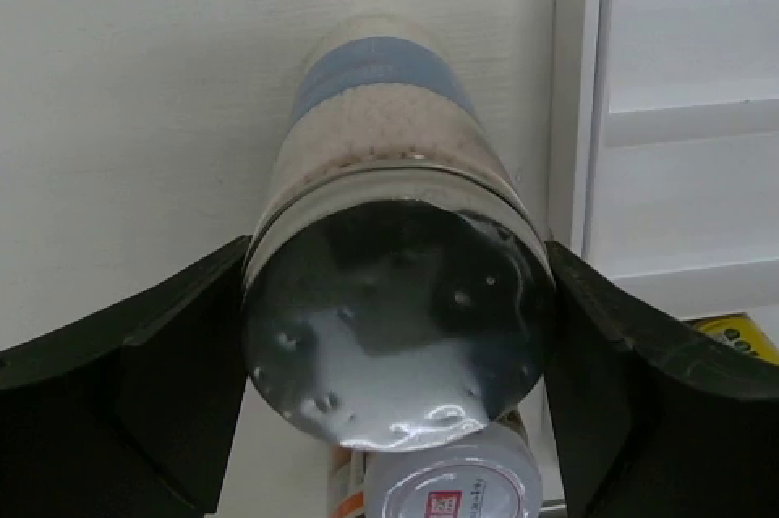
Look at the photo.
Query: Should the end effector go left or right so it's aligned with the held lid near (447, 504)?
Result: Right.
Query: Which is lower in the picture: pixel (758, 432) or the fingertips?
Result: Pixel (758, 432).
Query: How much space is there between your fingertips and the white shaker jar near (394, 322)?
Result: 3.8 cm.
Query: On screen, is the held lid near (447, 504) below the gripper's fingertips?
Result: Yes.
